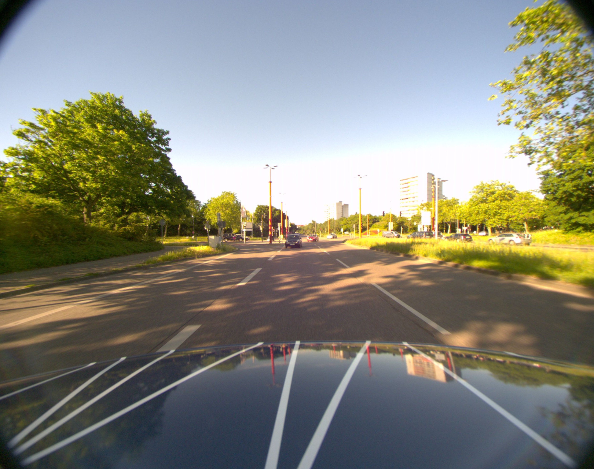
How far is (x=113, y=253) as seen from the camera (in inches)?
531

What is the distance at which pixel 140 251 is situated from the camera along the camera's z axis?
632 inches

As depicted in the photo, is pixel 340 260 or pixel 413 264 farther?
pixel 340 260

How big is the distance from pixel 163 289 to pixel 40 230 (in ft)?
31.8

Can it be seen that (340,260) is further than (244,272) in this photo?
Yes

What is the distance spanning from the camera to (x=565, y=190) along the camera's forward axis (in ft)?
78.9

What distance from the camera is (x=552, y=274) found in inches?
220

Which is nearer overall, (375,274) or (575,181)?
(375,274)

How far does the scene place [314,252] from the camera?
58.1 feet

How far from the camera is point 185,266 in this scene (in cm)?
1176

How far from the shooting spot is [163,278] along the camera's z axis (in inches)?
343

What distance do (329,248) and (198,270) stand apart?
14.0 metres

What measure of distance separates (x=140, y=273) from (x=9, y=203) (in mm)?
7502

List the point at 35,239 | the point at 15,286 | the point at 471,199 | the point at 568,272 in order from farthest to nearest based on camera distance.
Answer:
1. the point at 471,199
2. the point at 35,239
3. the point at 15,286
4. the point at 568,272

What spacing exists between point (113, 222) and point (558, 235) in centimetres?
5207

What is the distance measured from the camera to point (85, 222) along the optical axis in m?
14.4

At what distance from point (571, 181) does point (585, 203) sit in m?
8.96

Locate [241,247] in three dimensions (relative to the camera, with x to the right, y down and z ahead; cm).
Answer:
(-730, 133, 2699)

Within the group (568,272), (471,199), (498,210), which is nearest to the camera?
(568,272)

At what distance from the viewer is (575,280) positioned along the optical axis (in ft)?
16.5

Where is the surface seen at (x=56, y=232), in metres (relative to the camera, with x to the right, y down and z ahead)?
(-13.10, -0.21, 11.32)

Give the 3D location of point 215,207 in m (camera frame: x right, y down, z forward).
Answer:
(-19.84, -7.06, 49.77)

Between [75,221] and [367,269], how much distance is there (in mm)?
17147
